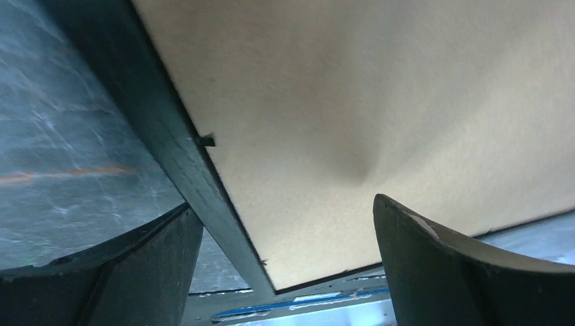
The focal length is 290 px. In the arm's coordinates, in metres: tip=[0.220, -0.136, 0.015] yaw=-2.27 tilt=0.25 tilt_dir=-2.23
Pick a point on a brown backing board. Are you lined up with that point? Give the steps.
Brown backing board: at (402, 98)
Where the gripper would land: (285, 191)
Offset right in the picture ≈ 0.050 m
Offset up in the picture ≈ 0.050 m
Picture right, in the arm's axes = (cos(yaw), sin(yaw)) = (cos(-2.27), sin(-2.27)) = (-0.644, -0.765)
Picture up, in the arm's axes = (-sin(yaw), cos(yaw)) = (0.765, -0.644)
Move = offset right × picture right + offset up × picture up = 0.050 × (-0.644, -0.765) + 0.050 × (0.765, -0.644) = (0.006, -0.070) m
Target = tip + move = (0.220, -0.136) + (0.006, -0.070) = (0.226, -0.206) m
Length of the move = √(0.006² + (-0.070)²) = 0.070 m
Lined up (within 0.02 m)? 0.070 ≥ 0.02, so no
